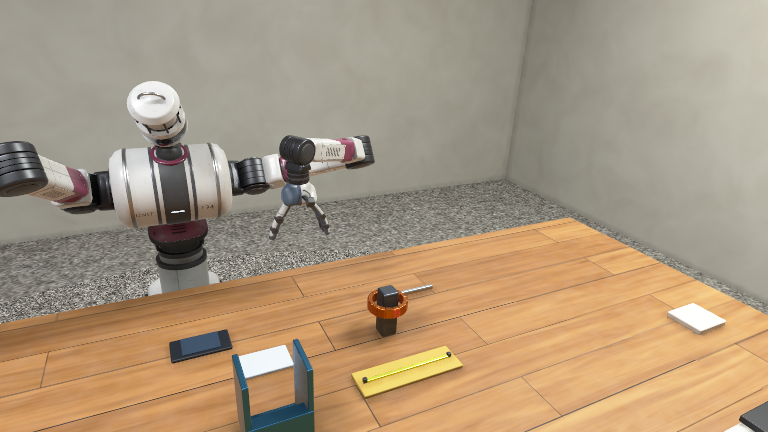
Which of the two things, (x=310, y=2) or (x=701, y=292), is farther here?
(x=310, y=2)

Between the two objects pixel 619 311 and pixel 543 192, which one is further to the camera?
pixel 543 192

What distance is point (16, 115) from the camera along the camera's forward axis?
302.4 cm

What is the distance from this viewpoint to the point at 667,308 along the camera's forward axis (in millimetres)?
1428

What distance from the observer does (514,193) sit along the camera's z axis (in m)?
4.669

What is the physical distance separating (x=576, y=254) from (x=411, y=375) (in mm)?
926

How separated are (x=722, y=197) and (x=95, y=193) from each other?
3.544m

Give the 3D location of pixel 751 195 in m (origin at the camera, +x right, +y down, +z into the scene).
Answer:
(2.310, -0.129, 2.986)

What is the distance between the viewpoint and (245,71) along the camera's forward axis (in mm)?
3528

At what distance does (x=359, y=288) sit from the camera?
1.453 meters

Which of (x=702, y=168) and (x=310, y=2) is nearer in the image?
(x=702, y=168)

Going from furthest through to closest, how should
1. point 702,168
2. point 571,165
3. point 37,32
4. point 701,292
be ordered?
point 571,165
point 702,168
point 37,32
point 701,292

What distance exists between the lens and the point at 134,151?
4.425 feet

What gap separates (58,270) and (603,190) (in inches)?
159.09

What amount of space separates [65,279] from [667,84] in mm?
4188

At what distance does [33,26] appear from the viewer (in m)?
2.897

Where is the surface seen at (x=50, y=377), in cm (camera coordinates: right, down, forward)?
(-74.2, 35.9, 105.7)

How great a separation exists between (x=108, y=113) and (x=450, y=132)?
2.835 metres

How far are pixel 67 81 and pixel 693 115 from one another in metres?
4.164

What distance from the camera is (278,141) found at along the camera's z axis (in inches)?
151.08

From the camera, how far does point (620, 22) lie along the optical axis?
142.84 inches

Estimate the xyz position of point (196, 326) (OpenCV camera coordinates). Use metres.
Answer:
(-0.492, 0.290, 1.247)

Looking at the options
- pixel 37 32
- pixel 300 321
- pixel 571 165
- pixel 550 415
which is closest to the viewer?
pixel 550 415
